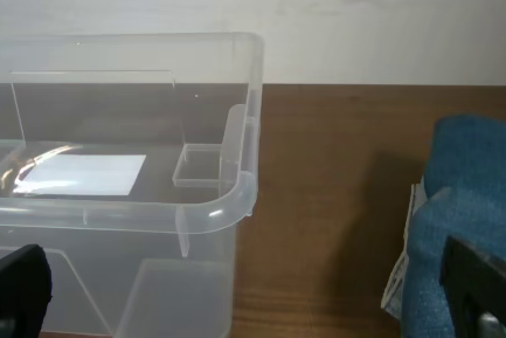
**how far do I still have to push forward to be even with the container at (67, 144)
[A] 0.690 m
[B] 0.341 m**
B

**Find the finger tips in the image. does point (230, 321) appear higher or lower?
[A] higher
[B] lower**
B

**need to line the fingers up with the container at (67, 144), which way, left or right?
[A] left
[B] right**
A

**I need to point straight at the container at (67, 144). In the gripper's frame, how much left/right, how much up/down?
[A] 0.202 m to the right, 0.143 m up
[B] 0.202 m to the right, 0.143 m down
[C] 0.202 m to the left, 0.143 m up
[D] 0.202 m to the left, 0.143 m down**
D

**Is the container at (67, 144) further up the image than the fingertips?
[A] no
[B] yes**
B

